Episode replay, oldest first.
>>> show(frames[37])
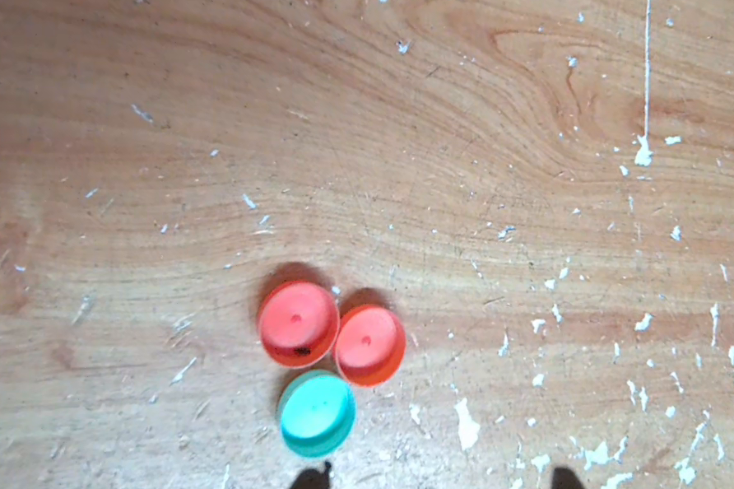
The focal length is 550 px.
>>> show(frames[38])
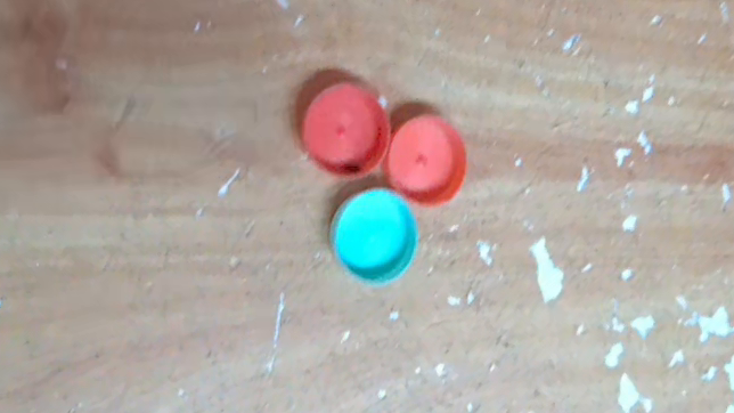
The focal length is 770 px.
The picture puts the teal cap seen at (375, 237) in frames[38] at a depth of 234 millimetres.
